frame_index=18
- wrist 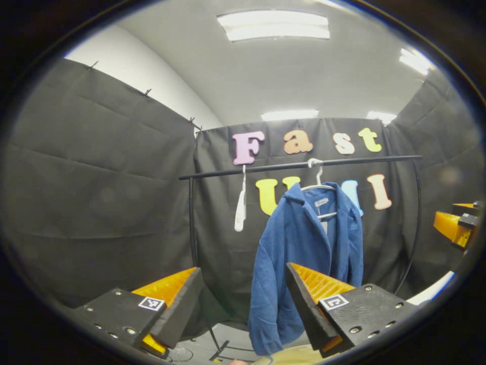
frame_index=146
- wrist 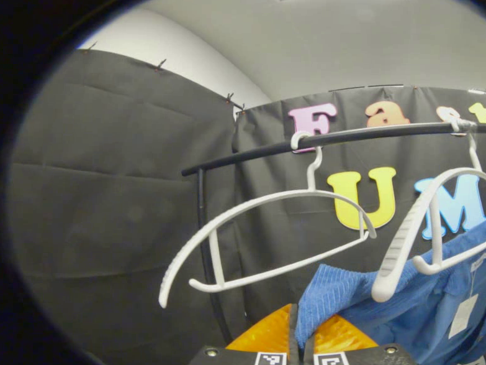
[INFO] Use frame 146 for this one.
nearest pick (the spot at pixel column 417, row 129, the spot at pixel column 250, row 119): spot at pixel column 417, row 129
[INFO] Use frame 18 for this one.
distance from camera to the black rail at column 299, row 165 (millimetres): 510
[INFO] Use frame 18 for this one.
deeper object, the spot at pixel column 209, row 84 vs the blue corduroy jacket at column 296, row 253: spot at pixel column 209, row 84
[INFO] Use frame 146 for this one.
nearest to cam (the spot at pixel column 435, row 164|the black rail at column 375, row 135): black rail at column 375, row 135
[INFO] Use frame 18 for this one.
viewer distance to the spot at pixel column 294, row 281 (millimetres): 107
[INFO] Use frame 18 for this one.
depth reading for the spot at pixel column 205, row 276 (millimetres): 1076
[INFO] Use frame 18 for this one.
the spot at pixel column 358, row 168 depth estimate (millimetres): 1006
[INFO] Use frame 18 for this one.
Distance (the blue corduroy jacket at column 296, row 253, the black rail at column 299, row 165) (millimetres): 312
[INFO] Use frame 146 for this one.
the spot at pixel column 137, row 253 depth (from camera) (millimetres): 668
